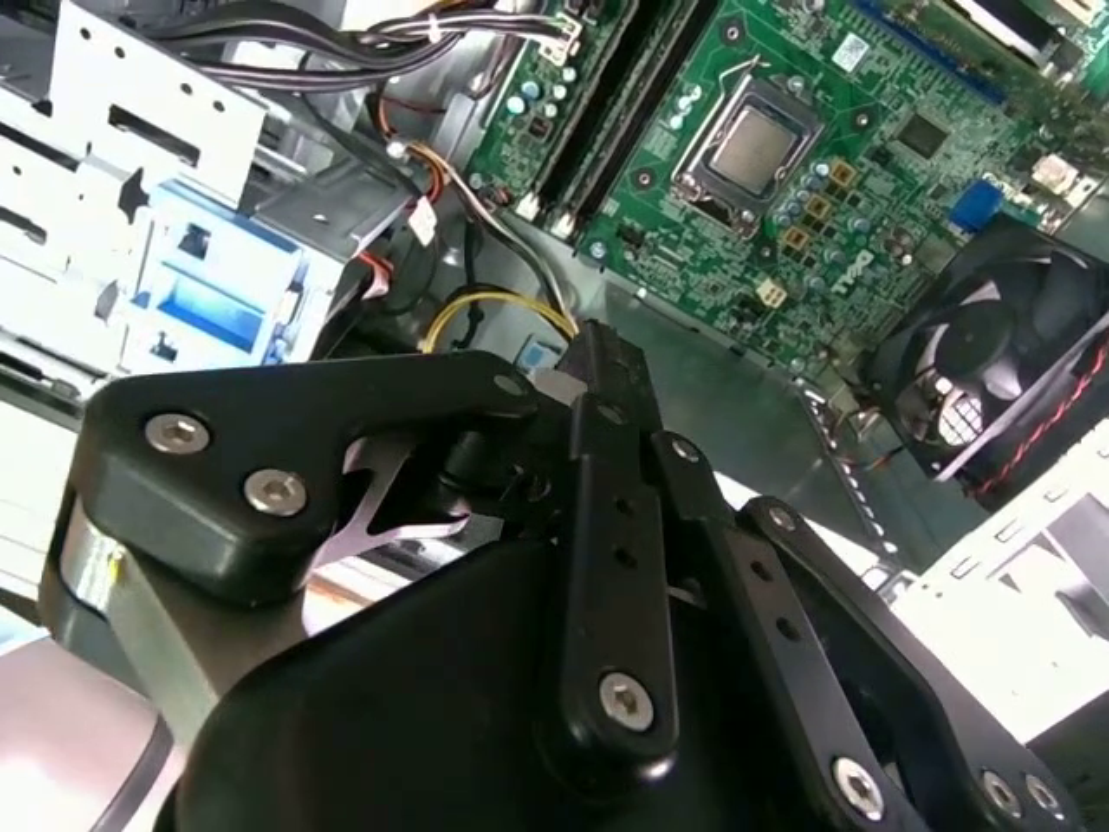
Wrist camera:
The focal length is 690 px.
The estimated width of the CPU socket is 4.7 cm.
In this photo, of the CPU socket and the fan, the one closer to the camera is the fan.
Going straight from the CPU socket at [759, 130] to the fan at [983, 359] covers 14.5 cm.
